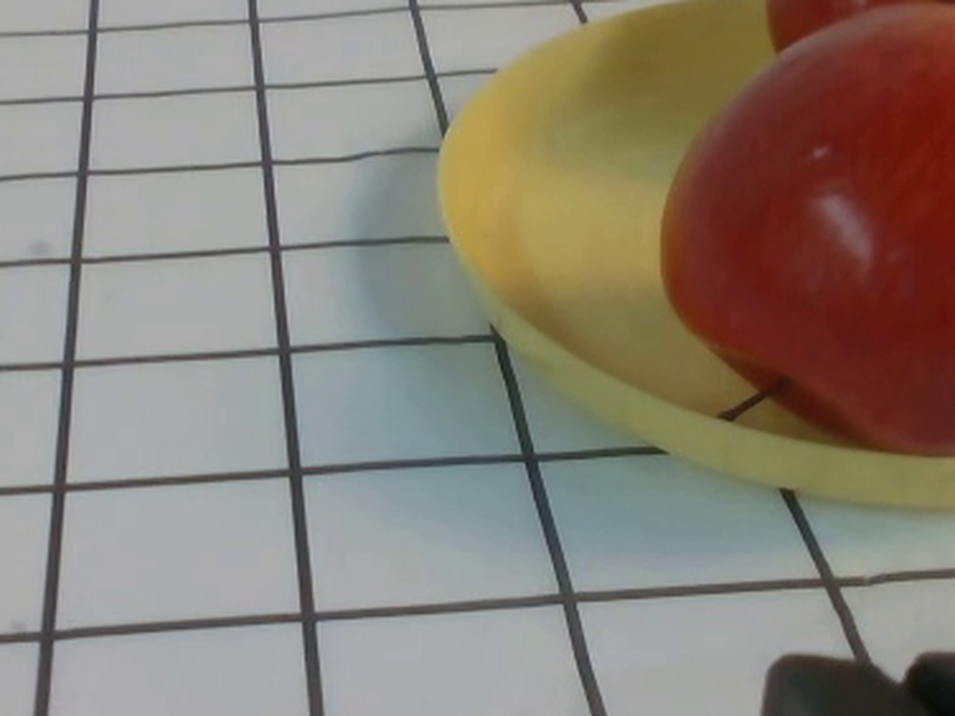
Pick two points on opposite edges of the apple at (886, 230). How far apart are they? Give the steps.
True size ≈ 7.6 cm
Edge pixels: (886, 6), (886, 448)
Apparent size = 448 - 6 = 442 px
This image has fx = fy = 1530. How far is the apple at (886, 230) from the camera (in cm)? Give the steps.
Distance = focal length * true size / apparent size = 1530 * 7.6 / 442 = 26.3 cm
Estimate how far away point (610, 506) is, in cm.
29.1
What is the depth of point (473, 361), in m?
0.324
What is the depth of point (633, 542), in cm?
28.4
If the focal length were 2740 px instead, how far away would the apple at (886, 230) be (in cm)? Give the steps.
Distance = focal length * true size / apparent size = 2740 * 7.6 / 442 = 47.1 cm
